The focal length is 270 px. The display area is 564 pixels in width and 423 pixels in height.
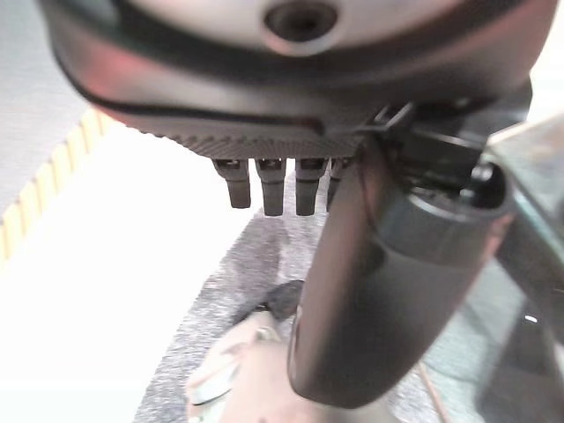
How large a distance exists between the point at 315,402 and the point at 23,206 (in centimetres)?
82.9

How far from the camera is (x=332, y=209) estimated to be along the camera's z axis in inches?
2.73

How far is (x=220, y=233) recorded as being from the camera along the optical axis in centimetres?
62.2

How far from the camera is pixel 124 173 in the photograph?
64.1 cm

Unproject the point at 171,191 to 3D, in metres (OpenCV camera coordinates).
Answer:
(-0.292, -0.075, 0.638)

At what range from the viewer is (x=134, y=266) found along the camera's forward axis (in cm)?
59.4

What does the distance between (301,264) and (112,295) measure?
417mm

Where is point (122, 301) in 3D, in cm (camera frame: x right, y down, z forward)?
(-36.9, 17.0, 57.6)

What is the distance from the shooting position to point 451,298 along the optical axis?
2.06 inches

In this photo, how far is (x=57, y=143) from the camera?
0.645m

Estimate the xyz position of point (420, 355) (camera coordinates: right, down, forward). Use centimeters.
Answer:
(2.9, 3.0, 6.1)

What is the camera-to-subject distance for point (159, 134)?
70mm

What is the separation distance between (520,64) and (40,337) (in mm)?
807

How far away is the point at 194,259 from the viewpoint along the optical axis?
0.604m

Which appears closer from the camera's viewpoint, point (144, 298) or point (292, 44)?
point (292, 44)

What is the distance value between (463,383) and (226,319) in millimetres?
506

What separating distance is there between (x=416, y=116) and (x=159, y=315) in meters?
0.644

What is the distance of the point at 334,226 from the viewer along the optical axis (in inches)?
2.57

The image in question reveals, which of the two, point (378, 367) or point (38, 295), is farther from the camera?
point (38, 295)

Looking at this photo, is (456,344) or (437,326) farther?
(456,344)

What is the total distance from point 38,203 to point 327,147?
0.808 m
